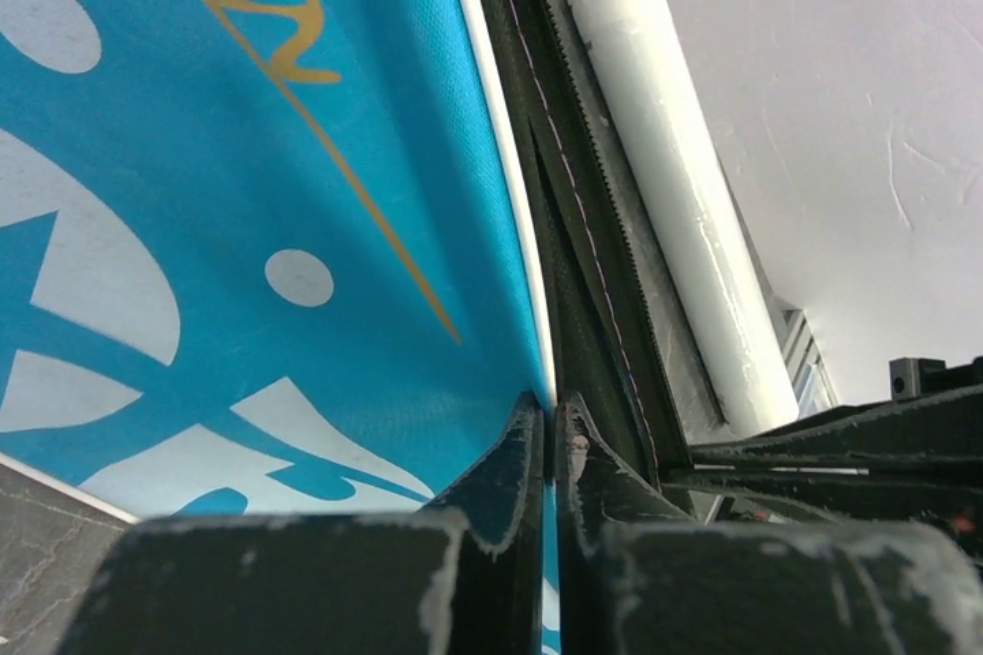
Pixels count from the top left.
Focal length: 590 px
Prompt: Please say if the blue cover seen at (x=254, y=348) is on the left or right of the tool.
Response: left

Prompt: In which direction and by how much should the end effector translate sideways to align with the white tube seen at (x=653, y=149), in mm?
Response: right 76

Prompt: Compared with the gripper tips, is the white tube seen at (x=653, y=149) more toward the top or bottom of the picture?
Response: top

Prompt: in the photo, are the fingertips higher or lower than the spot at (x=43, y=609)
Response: higher

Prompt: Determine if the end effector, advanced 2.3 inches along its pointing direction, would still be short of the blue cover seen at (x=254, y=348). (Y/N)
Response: N

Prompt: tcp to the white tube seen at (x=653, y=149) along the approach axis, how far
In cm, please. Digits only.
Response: 31.3

